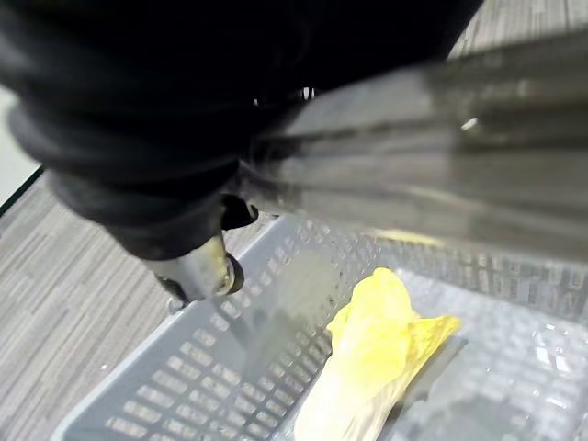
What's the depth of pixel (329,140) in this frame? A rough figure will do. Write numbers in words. eight centimetres
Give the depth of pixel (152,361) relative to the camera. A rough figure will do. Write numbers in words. nineteen centimetres
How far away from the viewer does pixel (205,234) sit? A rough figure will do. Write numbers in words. eight centimetres
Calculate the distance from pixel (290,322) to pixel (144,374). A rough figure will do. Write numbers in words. thirteen centimetres
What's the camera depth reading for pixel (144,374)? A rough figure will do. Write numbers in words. nineteen centimetres
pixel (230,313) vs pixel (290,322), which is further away pixel (290,322)
